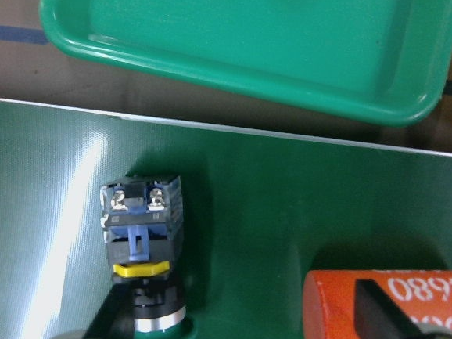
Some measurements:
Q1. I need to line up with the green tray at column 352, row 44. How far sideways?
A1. The left-right offset of the green tray at column 352, row 44 with respect to the end effector is 7.9 centimeters to the right.

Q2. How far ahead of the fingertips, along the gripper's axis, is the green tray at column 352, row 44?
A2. The approach-axis offset between the TCP and the green tray at column 352, row 44 is 9.5 centimeters.

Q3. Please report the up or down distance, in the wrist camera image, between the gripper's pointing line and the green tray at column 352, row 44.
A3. In the eye-in-hand camera, the up/down gap between the gripper's aim and the green tray at column 352, row 44 is 12.3 centimeters up.

